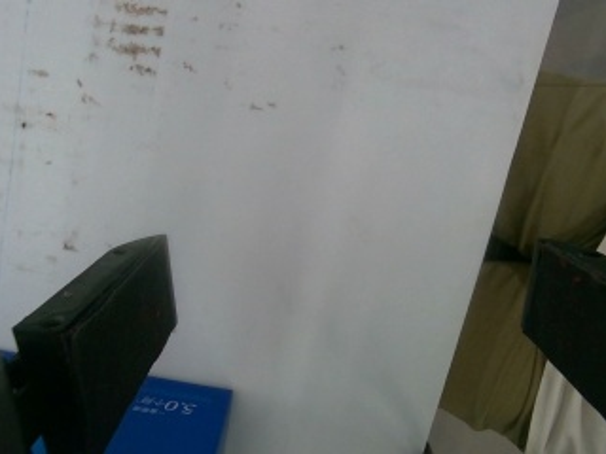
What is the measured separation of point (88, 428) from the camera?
65 mm

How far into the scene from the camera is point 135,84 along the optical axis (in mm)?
246

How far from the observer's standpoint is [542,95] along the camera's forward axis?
36.9 cm

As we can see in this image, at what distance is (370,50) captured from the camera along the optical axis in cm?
24.9

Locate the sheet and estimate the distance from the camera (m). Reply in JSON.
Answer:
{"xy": [285, 190], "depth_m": 0.260}

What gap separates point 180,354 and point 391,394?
145 millimetres

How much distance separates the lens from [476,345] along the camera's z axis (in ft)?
1.327

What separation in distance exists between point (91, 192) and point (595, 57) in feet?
3.605

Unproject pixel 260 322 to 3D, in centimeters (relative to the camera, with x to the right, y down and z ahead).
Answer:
(-2.8, 6.3, 27.1)

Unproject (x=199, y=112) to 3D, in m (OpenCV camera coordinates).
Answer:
(-0.063, -0.070, 0.251)

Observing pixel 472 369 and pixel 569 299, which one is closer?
pixel 569 299

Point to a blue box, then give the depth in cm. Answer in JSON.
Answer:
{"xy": [180, 419], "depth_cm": 24.0}

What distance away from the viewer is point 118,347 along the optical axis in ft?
0.243

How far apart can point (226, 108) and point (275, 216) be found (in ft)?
0.240

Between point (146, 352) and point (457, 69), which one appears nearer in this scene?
point (146, 352)

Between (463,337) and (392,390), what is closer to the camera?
(392,390)

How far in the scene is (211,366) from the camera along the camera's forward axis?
0.896 feet

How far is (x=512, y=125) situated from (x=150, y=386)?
28.4cm

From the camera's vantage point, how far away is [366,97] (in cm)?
25.4
